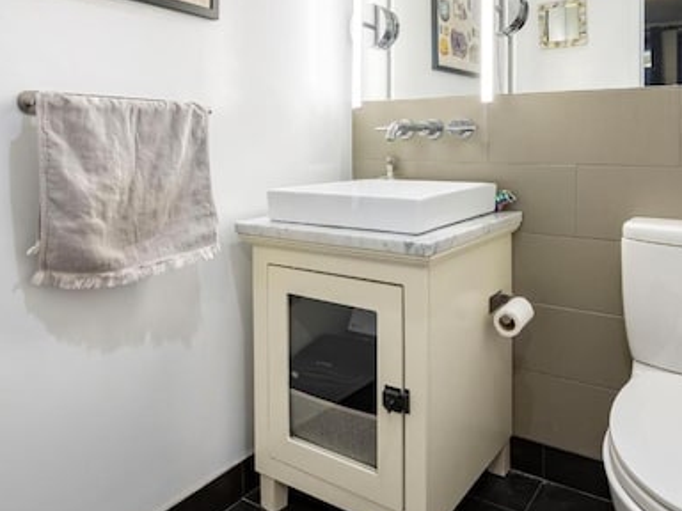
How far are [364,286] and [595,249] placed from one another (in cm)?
68

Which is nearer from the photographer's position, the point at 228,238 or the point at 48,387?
the point at 48,387

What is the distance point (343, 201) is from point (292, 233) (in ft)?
0.48

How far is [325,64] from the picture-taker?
187 centimetres

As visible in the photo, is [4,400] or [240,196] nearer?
[4,400]

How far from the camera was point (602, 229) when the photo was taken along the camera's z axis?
1.55 meters

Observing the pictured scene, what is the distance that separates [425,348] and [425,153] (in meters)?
0.80

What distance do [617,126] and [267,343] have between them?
1095 millimetres

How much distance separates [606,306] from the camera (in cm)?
157

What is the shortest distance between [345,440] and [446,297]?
1.50ft

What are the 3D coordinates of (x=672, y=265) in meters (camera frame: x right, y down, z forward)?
(0.78, 0.02, 1.33)

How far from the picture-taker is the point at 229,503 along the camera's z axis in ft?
5.55

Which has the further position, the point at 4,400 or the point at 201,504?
the point at 201,504

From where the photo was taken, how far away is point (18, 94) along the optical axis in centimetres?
113

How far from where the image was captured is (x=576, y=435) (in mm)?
1690

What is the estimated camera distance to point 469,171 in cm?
177

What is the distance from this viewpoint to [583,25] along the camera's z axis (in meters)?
1.67

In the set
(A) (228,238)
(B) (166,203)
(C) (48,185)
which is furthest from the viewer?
(A) (228,238)

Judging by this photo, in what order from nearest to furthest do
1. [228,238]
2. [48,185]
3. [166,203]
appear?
[48,185], [166,203], [228,238]

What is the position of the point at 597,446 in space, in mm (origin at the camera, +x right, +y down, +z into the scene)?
(740, 547, 1663)

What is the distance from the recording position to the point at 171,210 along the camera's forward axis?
1338 mm

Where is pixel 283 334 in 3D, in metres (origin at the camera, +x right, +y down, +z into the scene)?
(-0.15, 0.20, 1.55)

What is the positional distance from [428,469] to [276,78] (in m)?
1.12
